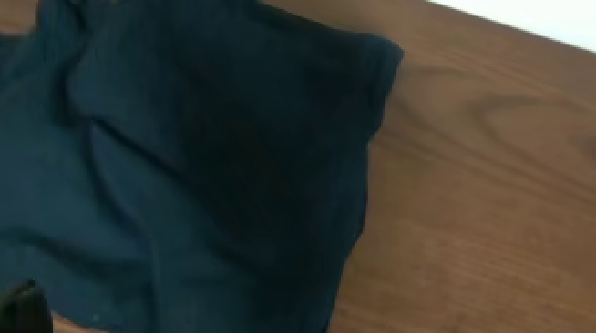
Straight-line range from the fingertips to the navy fabric seen at (137, 171): 31 cm.
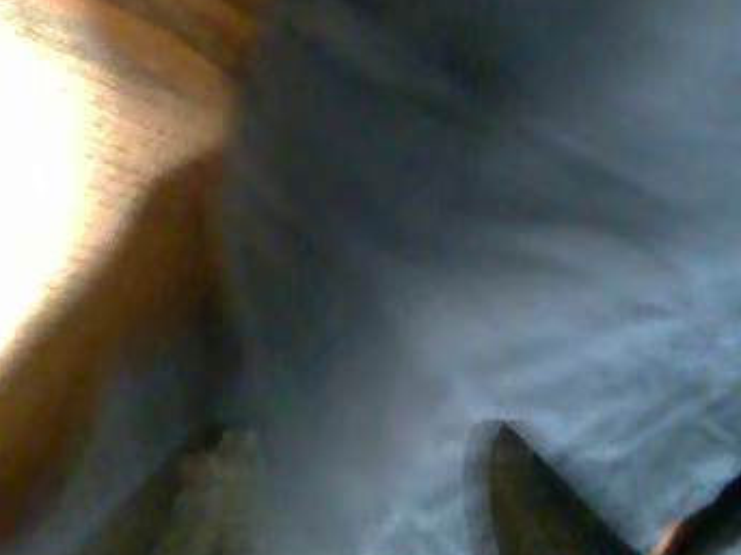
Straight-line range from the fingertips to the navy fabric seen at (647, 111): 14 cm.
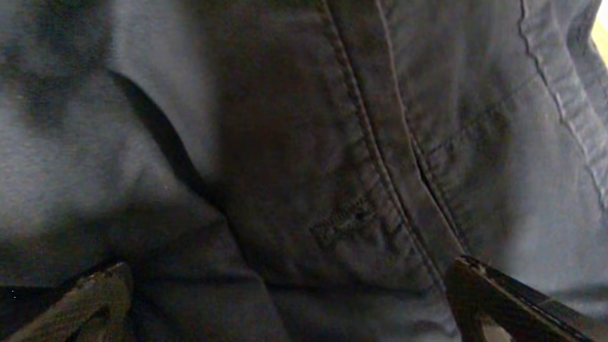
Straight-line range from the fingertips to the navy fabric seen at (276, 135): 5 cm.
